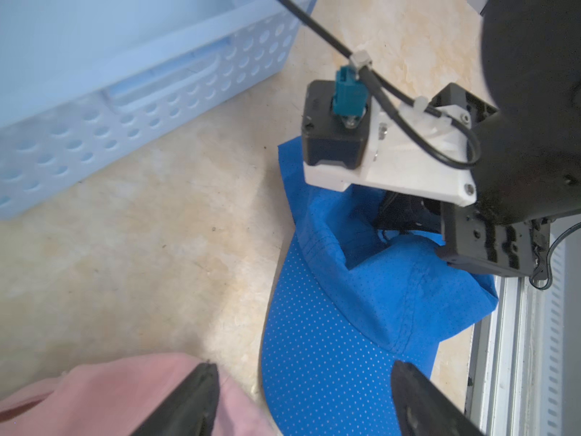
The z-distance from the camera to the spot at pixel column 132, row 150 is 0.16 metres.
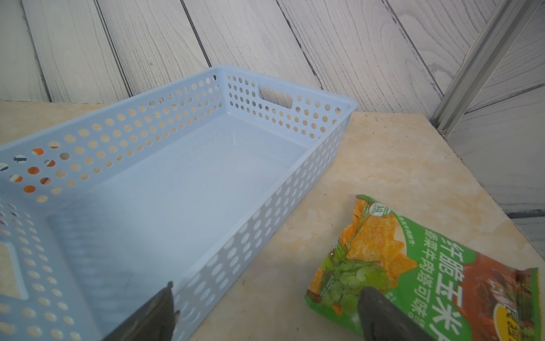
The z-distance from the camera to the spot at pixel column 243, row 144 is 0.30 metres.
